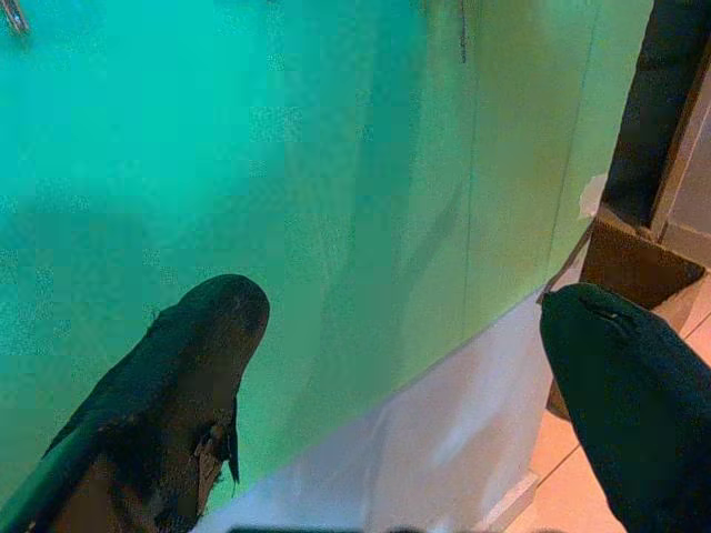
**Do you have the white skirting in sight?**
Yes.

